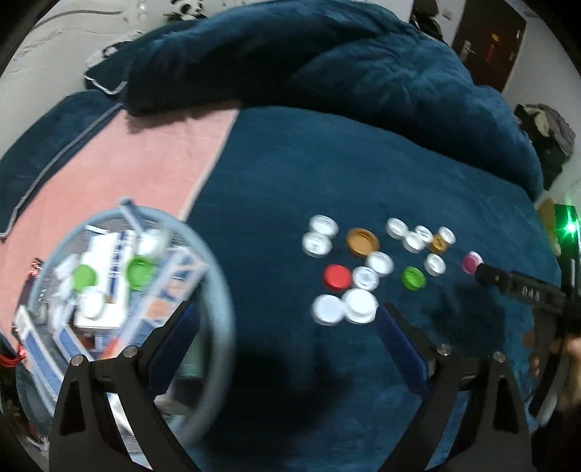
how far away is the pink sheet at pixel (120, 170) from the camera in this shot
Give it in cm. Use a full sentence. Relative to the camera, the pink sheet at pixel (120, 170) sits at a depth of 33.5 cm.
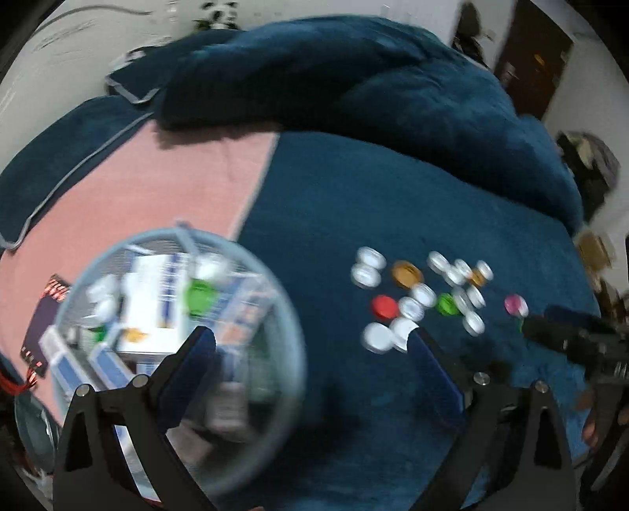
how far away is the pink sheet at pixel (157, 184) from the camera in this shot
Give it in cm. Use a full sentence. Relative to the camera, the pink sheet at pixel (157, 184) sits at a depth of 37.3 cm.
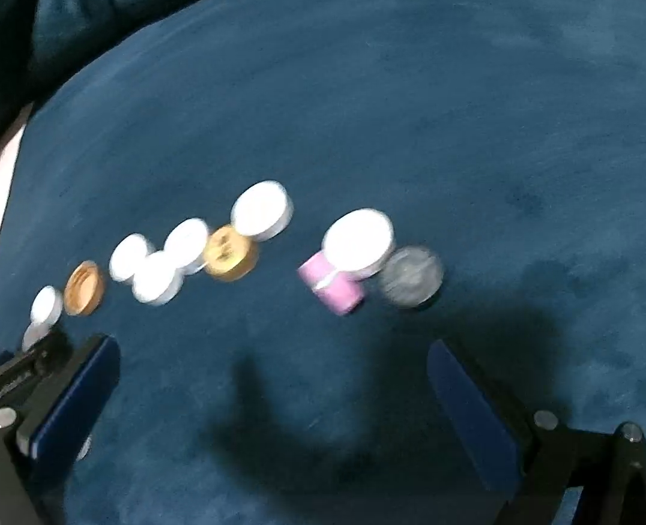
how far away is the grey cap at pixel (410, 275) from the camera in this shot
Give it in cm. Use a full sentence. Relative to the camera, the grey cap at pixel (410, 275) sits at a depth of 15.8 cm.
